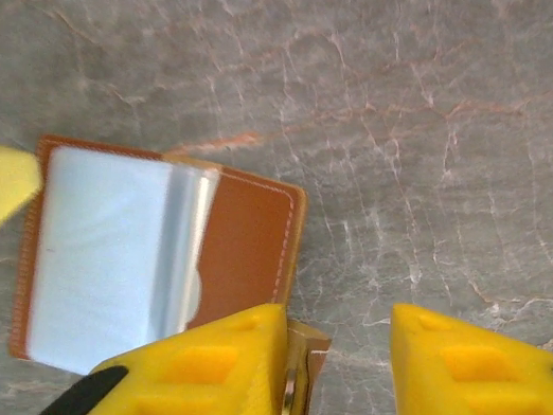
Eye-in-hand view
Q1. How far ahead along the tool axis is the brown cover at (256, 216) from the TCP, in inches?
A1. Around 2.9 inches to go.

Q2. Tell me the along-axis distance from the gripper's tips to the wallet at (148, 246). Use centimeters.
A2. 7.1 centimeters in the pointing direction.

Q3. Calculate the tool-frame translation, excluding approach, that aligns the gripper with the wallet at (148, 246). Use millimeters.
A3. Go 79 millimeters to the left and 31 millimeters down.

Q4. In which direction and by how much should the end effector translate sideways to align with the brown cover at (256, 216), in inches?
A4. 1.3 inches to the left or so.

